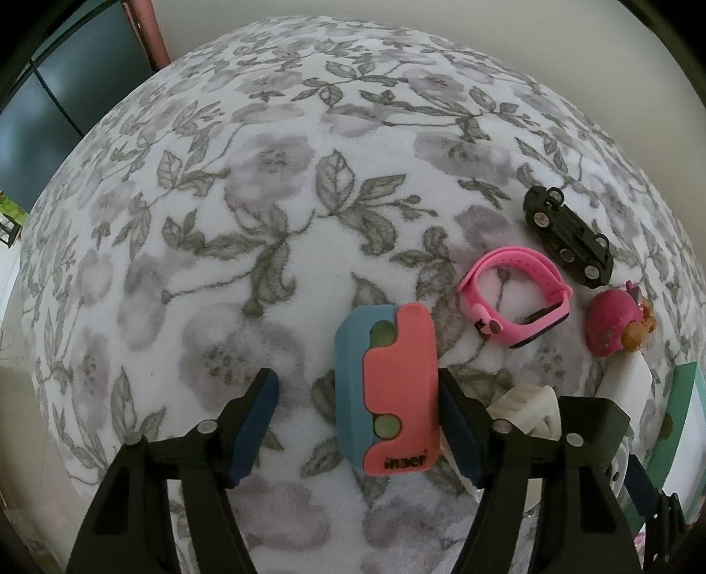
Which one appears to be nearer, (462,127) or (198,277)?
(198,277)

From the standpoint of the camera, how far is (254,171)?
0.159 meters

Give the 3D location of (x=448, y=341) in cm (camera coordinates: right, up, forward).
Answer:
(4.7, -1.8, 12.6)

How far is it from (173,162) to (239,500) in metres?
0.249

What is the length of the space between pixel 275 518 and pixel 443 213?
0.191 meters

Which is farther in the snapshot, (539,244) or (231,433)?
(539,244)

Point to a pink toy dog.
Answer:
(618, 327)

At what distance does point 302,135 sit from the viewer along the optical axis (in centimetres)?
16.7

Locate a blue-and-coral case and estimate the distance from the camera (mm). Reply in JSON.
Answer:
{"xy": [388, 393], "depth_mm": 100}

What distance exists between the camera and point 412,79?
0.646 feet

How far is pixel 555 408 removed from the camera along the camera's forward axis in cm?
8.7

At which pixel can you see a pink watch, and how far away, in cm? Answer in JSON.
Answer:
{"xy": [514, 300], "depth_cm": 13.1}

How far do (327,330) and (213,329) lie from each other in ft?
0.200

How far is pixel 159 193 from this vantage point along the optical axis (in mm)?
160

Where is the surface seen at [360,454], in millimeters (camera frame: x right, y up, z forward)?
(3, -58, 94)

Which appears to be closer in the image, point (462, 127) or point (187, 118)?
point (462, 127)

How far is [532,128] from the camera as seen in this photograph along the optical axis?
17.7cm

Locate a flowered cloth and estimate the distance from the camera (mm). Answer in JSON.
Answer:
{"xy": [274, 186], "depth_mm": 154}

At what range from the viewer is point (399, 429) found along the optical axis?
9.5 cm

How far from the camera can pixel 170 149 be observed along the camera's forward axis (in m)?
0.177

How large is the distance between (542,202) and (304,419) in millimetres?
179

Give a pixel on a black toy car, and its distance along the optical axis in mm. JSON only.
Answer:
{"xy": [567, 236], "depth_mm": 117}
